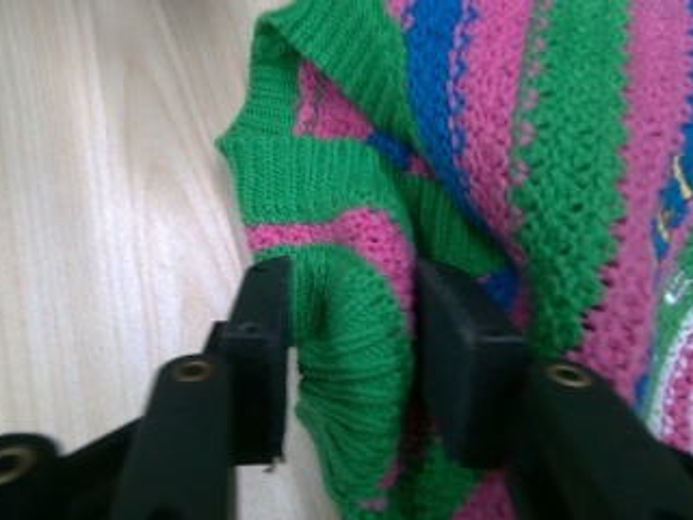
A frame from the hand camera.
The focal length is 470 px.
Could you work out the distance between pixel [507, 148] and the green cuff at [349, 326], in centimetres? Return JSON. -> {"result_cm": 3.9}
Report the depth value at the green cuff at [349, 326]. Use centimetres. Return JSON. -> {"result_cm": 8.3}
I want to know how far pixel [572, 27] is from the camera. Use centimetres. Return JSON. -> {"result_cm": 8.5}
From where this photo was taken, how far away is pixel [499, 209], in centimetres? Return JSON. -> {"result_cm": 7.9}
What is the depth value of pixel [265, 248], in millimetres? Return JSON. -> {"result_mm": 102}
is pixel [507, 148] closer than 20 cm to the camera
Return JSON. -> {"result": true}
